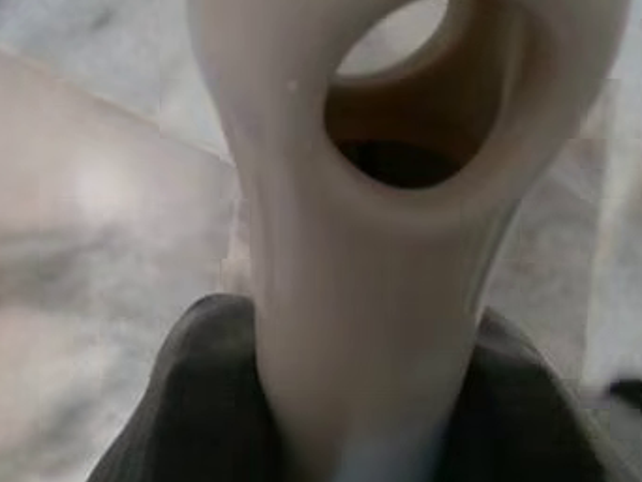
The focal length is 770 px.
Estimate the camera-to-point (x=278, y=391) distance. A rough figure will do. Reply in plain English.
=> I'd say 7cm.
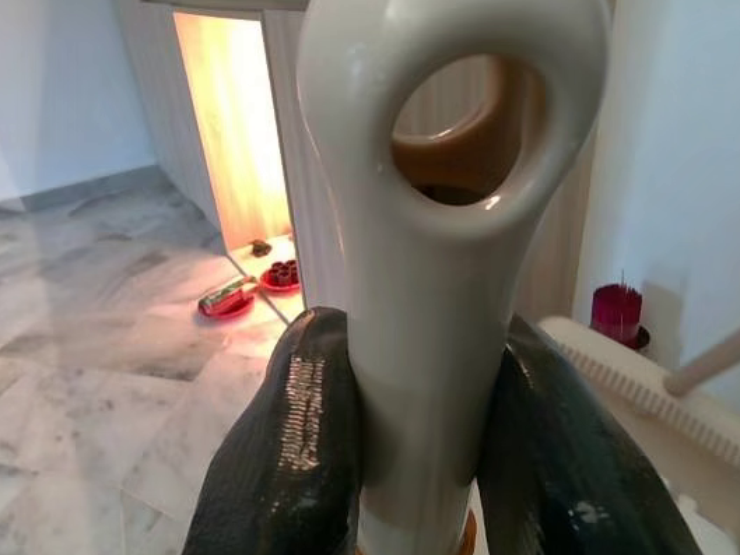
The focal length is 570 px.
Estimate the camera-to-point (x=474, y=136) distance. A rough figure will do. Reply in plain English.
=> I'd say 7cm.
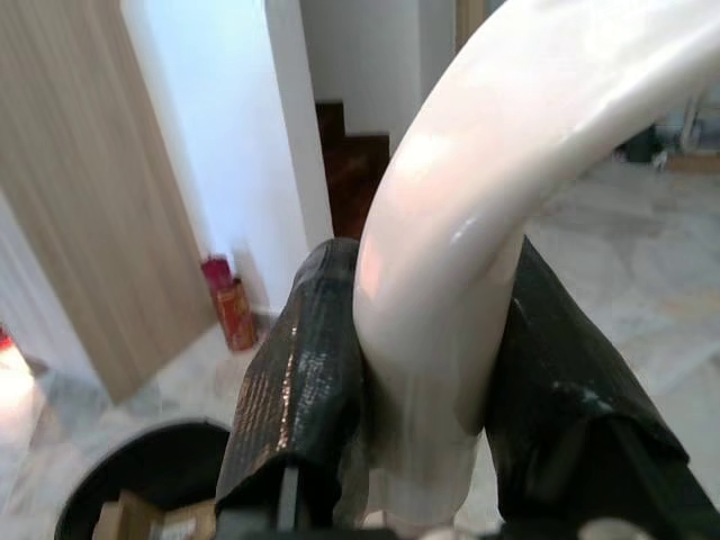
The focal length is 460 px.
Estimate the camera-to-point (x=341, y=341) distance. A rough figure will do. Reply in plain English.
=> I'd say 6cm.
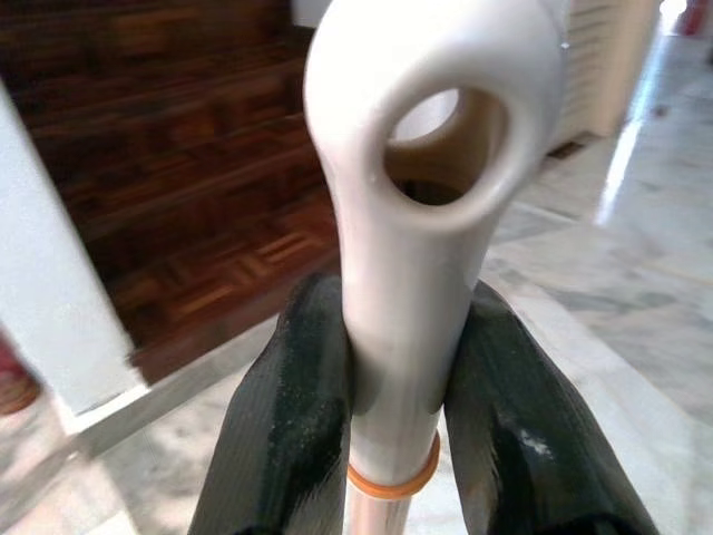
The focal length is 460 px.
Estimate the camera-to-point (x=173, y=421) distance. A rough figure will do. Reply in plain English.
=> I'd say 96cm.
